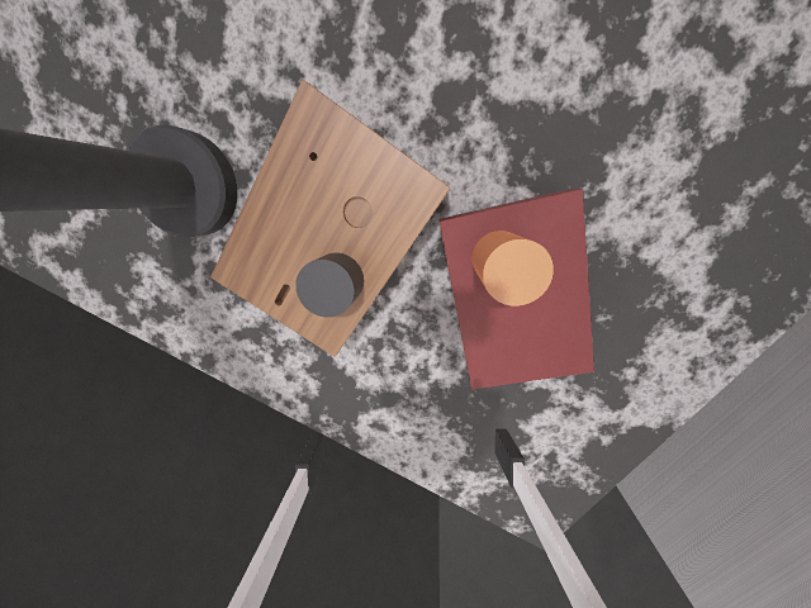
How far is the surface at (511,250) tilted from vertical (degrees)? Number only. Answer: 89
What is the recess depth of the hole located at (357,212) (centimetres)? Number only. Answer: 0.5
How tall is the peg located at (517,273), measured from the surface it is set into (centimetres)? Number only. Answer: 6.0
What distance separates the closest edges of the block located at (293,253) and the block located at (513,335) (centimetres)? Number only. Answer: 0.7
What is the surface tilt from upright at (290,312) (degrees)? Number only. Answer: 90
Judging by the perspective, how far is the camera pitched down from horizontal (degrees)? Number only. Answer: 71
